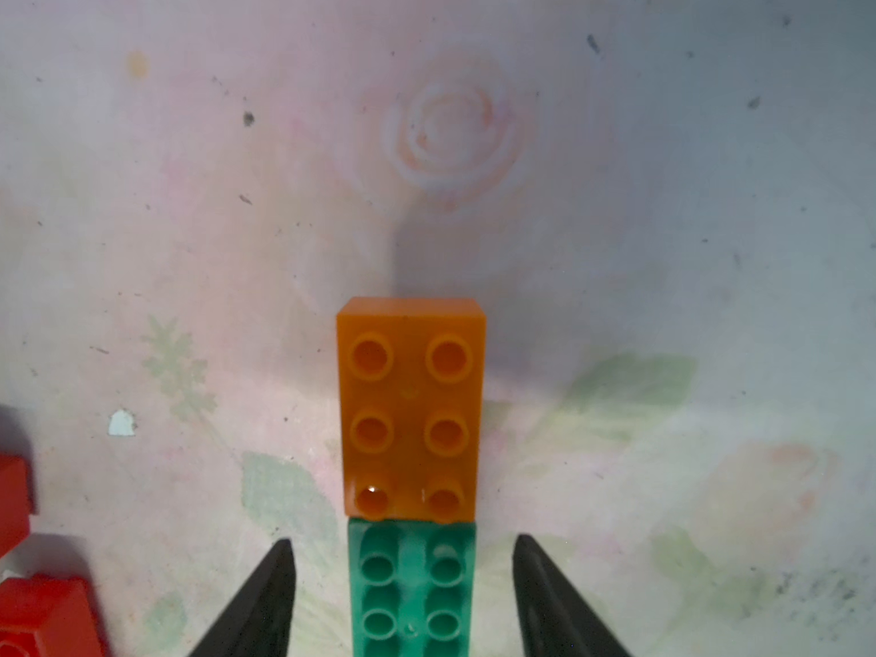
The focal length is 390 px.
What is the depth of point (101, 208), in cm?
11.9
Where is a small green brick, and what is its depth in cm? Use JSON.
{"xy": [413, 560], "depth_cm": 9.5}
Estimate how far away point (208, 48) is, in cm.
10.5
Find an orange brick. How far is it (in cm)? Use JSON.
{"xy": [409, 343], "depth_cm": 8.3}
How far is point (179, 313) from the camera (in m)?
0.126
